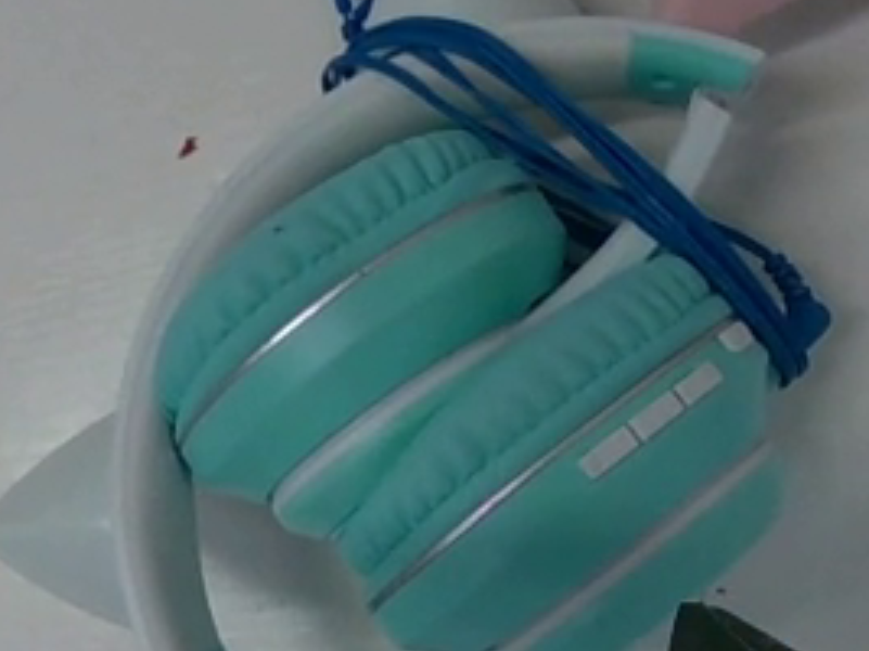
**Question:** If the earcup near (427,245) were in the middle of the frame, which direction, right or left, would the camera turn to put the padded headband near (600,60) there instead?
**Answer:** right

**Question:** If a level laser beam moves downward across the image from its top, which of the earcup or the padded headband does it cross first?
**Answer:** the padded headband

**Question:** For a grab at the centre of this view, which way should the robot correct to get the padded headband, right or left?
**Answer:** right

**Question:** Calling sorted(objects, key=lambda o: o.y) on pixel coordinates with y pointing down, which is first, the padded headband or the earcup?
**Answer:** the padded headband

